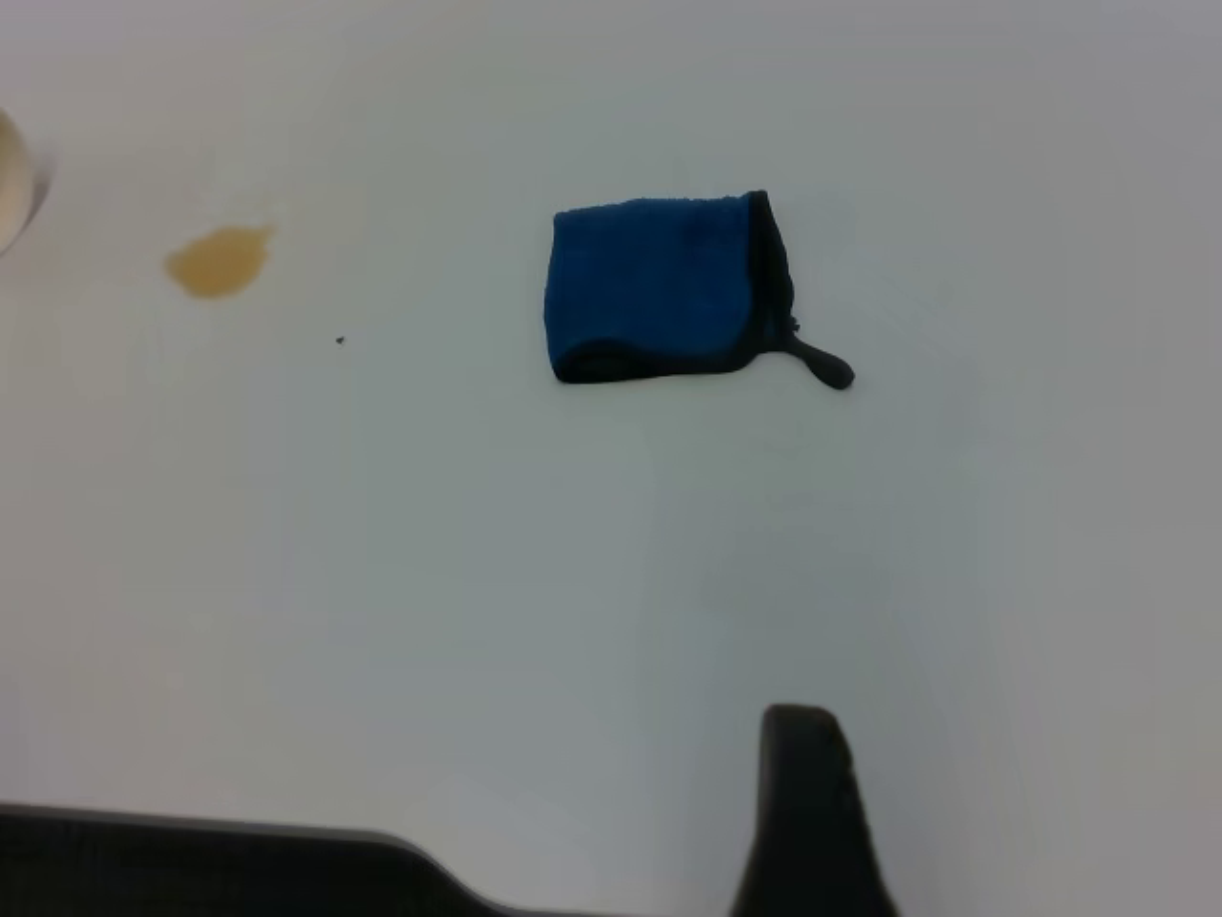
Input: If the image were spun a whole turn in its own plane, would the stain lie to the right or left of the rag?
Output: Left
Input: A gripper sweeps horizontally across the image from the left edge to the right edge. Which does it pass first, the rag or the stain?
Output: The stain
